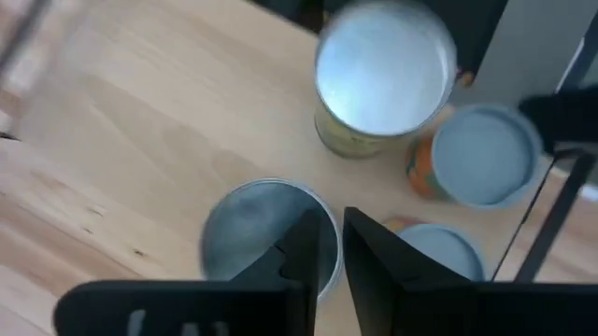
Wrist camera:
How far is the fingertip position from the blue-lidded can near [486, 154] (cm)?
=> Around 12.9 centimetres.
